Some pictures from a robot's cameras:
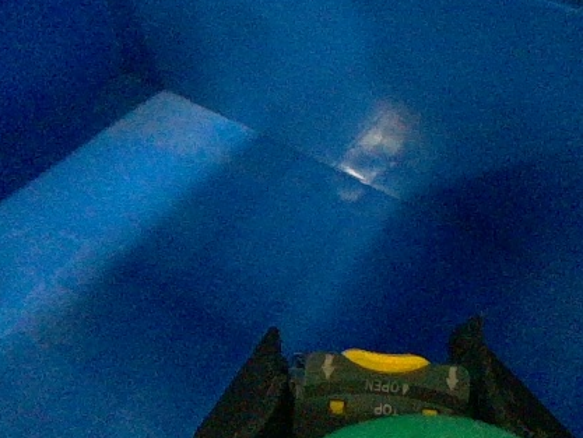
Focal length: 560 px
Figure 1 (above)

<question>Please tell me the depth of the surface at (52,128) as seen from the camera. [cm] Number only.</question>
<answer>43.0</answer>
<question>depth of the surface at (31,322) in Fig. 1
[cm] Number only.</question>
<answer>32.2</answer>
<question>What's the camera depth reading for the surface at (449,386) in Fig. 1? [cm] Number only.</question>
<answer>8.3</answer>
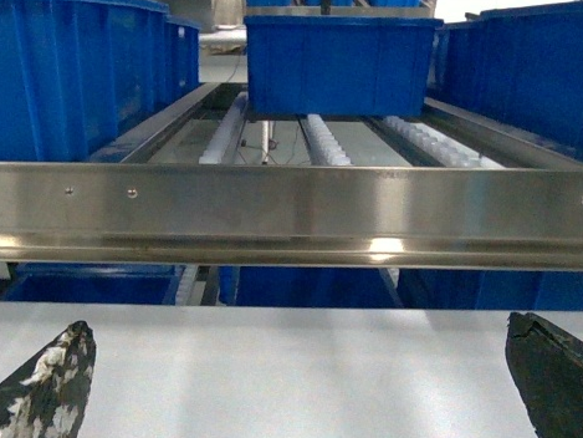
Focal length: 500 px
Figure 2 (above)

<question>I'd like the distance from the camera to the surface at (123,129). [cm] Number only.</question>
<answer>59.6</answer>
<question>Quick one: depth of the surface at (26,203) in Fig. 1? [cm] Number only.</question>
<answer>38.0</answer>
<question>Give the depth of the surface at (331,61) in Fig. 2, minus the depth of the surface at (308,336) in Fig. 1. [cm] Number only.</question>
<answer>56.4</answer>
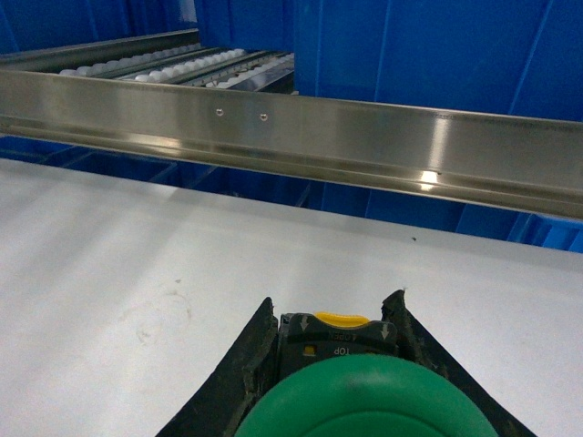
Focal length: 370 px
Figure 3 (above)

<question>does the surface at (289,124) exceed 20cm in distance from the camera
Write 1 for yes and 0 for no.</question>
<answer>1</answer>
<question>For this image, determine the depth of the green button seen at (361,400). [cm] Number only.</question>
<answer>6.1</answer>
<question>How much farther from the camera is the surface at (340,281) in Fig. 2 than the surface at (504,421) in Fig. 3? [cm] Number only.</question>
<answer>109.2</answer>
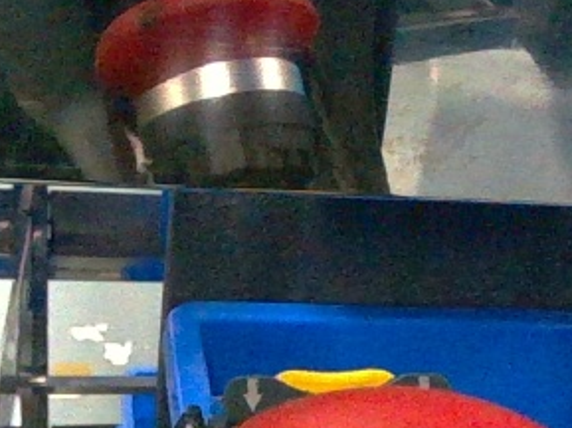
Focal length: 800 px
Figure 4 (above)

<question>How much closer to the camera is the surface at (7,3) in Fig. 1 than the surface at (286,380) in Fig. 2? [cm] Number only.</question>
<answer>8.0</answer>
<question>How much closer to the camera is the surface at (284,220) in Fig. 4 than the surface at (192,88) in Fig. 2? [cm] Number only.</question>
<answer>69.5</answer>
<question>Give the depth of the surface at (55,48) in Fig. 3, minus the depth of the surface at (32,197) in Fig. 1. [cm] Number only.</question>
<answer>30.5</answer>
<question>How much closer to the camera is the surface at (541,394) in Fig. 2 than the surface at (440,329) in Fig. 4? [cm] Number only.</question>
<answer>34.4</answer>
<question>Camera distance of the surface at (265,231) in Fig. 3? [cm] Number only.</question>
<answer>49.3</answer>
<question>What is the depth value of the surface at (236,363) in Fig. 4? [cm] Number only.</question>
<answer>42.0</answer>
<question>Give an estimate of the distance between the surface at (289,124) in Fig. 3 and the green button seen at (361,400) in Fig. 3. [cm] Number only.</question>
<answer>37.8</answer>
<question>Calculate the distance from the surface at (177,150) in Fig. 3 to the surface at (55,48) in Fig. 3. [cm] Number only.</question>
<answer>43.4</answer>
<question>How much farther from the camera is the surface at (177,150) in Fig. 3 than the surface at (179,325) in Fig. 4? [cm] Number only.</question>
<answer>8.4</answer>
